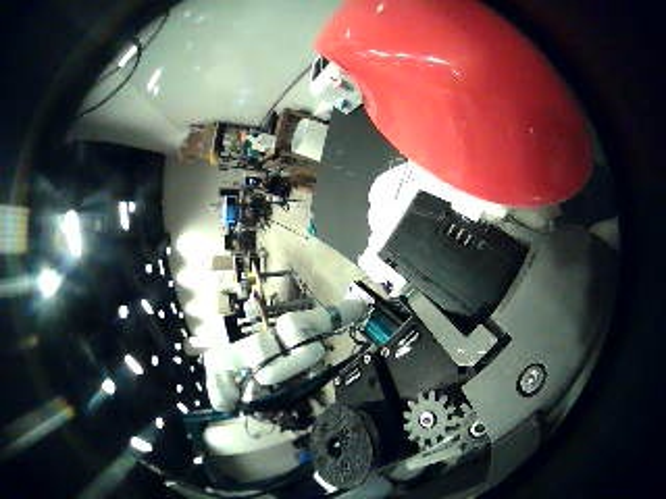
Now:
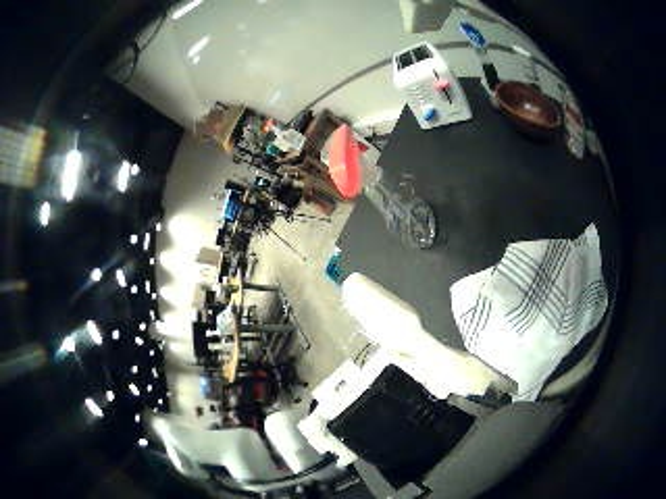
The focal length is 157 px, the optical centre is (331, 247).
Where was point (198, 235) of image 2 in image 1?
[207, 247]
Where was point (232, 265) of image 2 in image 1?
[245, 264]
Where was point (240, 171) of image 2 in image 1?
[230, 177]
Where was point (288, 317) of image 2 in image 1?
[305, 293]
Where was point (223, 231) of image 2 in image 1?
[230, 236]
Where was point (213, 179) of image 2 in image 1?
[207, 192]
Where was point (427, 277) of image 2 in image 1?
[358, 212]
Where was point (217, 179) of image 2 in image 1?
[211, 191]
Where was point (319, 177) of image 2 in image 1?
[297, 165]
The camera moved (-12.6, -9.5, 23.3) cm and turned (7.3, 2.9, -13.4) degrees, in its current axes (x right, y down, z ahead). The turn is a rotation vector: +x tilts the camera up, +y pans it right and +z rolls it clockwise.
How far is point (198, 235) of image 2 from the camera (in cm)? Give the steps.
Match in image 1: (207, 247)
Lens distortion: too large to triangulate
Depth ≈ 423.8 cm
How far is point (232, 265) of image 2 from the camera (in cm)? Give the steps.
Match in image 1: (245, 264)
Lens distortion: too large to triangulate
Depth ≈ 369.2 cm
